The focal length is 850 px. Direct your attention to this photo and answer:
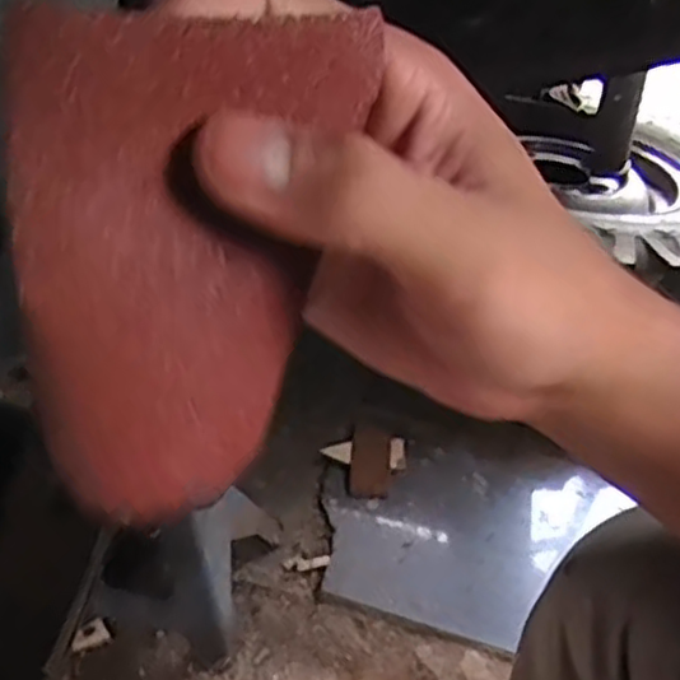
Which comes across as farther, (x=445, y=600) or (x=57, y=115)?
(x=445, y=600)

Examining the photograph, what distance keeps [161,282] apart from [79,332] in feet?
0.056

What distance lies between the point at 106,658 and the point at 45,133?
77.0 cm

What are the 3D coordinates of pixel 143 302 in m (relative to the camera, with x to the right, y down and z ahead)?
(-0.035, -0.007, 0.151)

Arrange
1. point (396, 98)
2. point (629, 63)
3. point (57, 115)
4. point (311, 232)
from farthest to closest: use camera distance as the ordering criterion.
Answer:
point (629, 63) → point (396, 98) → point (311, 232) → point (57, 115)

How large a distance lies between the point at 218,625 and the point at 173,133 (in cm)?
74.7

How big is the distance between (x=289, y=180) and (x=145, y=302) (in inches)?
1.34

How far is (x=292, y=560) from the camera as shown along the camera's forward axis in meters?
0.905

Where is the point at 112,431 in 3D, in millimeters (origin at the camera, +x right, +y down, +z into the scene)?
(-43, 17, 162)

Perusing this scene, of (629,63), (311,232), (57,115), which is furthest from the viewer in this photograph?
(629,63)

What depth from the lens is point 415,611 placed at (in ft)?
2.873

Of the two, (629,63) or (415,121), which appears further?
(629,63)

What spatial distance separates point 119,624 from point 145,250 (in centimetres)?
76.0

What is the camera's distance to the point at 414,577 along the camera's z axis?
88.6 cm

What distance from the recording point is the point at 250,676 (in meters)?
0.797

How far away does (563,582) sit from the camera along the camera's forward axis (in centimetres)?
35.7

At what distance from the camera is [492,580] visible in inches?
33.95

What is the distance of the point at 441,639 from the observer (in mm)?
837

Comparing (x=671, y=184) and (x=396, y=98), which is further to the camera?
(x=671, y=184)

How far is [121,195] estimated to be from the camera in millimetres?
139

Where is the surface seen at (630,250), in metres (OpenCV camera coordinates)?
(0.379, -0.117, 1.095)

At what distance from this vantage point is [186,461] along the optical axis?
0.177m

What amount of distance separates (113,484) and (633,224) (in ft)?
3.532
